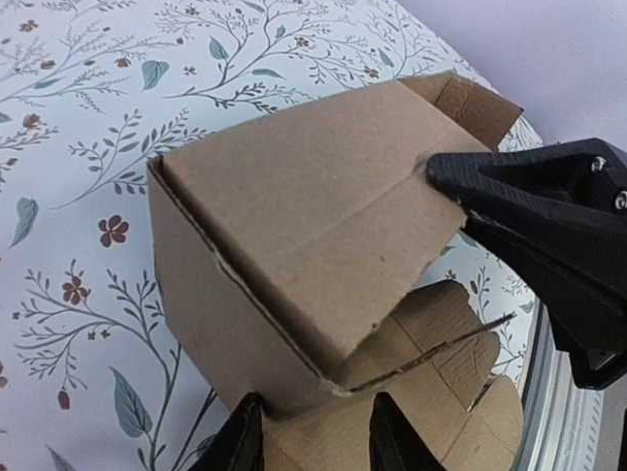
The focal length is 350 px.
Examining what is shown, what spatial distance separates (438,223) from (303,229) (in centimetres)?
3.5

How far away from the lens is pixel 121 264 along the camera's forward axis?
0.495ft

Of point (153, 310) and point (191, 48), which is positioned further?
point (191, 48)

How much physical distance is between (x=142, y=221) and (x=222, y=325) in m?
0.107

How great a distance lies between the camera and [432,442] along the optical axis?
0.173 metres

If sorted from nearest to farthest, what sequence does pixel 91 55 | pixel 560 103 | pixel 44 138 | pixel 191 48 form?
pixel 44 138 → pixel 91 55 → pixel 191 48 → pixel 560 103

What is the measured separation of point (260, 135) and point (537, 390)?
0.296m

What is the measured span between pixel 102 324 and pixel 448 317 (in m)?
0.202

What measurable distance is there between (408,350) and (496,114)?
150 millimetres

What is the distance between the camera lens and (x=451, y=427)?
18.2cm

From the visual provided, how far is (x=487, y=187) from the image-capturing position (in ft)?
0.283

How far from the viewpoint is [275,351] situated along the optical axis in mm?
67

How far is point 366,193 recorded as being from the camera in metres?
0.084

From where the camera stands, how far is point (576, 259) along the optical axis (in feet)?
0.247

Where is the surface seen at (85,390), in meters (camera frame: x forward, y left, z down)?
(0.120, 0.098, 0.067)

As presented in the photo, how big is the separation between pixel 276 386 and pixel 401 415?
0.103 ft

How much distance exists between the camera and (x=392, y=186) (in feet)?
0.290

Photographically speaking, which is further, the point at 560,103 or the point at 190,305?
the point at 560,103

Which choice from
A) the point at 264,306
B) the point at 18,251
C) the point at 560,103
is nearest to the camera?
the point at 264,306

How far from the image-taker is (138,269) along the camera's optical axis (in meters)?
0.154

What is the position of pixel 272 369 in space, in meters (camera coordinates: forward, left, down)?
(0.073, 0.009, 0.029)

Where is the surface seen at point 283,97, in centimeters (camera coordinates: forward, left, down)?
(24.9, 2.3, -10.3)

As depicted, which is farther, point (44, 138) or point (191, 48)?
point (191, 48)
